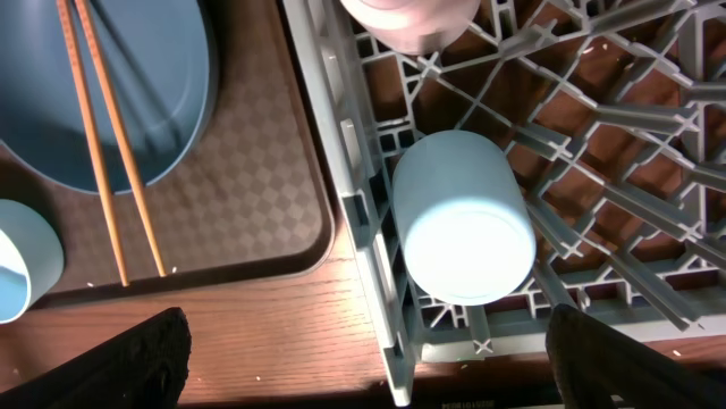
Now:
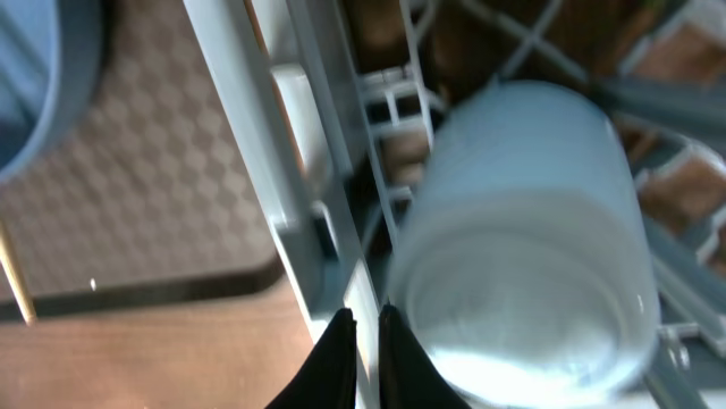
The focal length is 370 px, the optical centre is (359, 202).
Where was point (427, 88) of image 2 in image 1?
[418, 130]
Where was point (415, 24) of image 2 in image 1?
[410, 94]
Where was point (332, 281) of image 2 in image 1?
[366, 233]
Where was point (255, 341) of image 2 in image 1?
[294, 314]
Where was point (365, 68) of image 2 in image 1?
[380, 118]
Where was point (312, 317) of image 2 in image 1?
[357, 248]
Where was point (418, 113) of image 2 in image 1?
[412, 145]
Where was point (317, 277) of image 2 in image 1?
[358, 230]
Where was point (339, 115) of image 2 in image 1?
[367, 144]
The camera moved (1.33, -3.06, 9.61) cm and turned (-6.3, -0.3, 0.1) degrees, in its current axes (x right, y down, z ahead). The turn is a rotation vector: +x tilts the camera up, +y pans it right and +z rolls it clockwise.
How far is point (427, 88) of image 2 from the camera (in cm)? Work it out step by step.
Same point in image 1: (418, 130)
Lens distortion: small
With the camera's turn undone = (418, 130) rotated by (6.3, 0.3, -0.1) degrees = (422, 86)
Shift in x = 422 - 427 = -5 px, too small to triangulate
Depth: about 16.2 cm
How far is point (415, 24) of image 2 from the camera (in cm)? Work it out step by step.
Same point in image 1: (410, 94)
Lens distortion: small
With the camera's turn undone = (410, 94) rotated by (6.3, 0.3, -0.1) degrees = (414, 48)
Shift in y = 48 - 24 = 24 px
Pixels from centre = 48 - 202 = -154 px
Depth = (focal length * move down - pixels from centre * move ahead) / shift = (370 * (-3.06) - (-154) * 9.61) / 24 = (-1132.2 - (-1479.94)) / 24 = 347.74 / 24 = 14.5 cm
